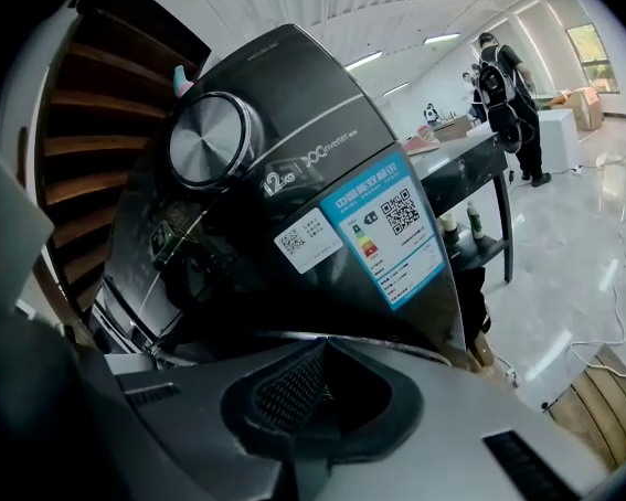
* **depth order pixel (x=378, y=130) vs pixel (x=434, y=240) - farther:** Pixel (x=434, y=240)
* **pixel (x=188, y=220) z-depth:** 116mm
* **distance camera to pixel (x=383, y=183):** 107mm
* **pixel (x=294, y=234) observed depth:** 117mm
